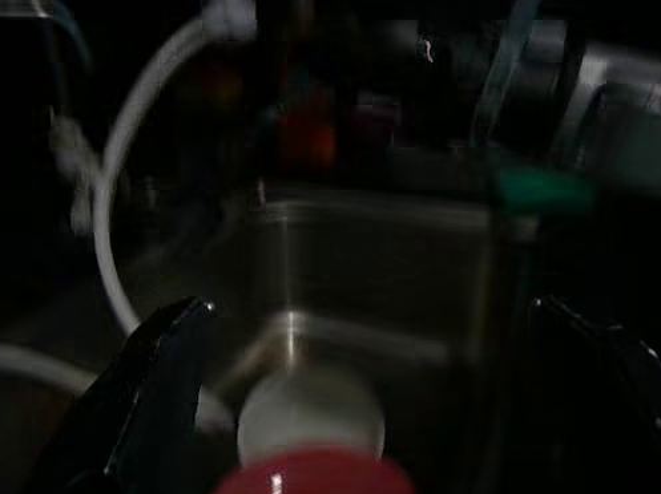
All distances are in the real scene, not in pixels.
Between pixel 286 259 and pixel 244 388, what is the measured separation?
0.178 meters

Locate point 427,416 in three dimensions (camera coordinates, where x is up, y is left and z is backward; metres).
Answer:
(-0.195, -0.111, -0.616)

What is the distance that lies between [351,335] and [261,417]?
166mm

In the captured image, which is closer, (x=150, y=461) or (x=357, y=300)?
(x=150, y=461)

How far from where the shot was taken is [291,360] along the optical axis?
68.8 centimetres

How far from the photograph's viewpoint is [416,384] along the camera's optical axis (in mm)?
665

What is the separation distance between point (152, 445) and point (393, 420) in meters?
0.573

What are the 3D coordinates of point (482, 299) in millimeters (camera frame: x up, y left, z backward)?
(-63, -182, -646)

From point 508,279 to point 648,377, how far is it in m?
0.563

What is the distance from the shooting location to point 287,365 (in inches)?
26.84

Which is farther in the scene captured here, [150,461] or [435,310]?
[435,310]

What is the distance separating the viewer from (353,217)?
26.70 inches

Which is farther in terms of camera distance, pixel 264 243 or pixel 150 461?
pixel 264 243

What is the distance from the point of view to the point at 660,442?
0.218 ft

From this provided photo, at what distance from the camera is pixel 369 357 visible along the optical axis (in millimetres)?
696

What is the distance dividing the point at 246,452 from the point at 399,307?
0.841 ft

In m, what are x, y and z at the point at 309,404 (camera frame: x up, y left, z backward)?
(-0.182, 0.025, -0.621)

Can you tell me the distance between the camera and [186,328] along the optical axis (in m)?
0.094

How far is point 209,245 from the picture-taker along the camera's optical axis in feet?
2.071

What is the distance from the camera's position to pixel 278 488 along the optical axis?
0.459m

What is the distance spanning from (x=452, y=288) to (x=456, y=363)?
0.098 m
